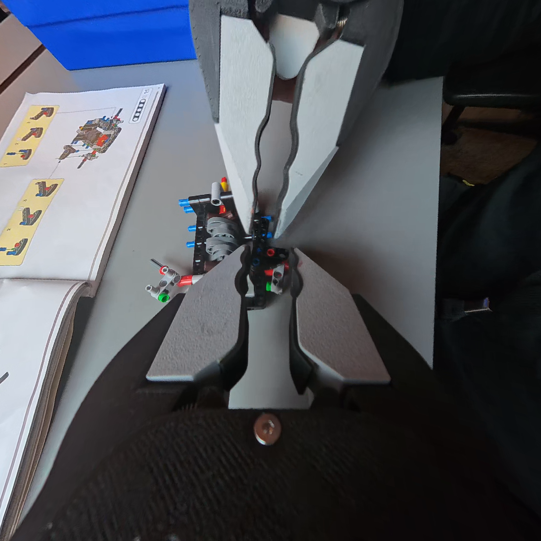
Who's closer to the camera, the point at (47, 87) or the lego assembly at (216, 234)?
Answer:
The lego assembly at (216, 234).
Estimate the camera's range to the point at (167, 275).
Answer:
16.7 centimeters.
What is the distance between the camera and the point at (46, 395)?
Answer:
15.4 centimeters.
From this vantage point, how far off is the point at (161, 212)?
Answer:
21.5 centimeters.
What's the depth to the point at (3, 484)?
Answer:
13.9 centimeters.
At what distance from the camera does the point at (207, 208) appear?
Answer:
17.5 centimeters.
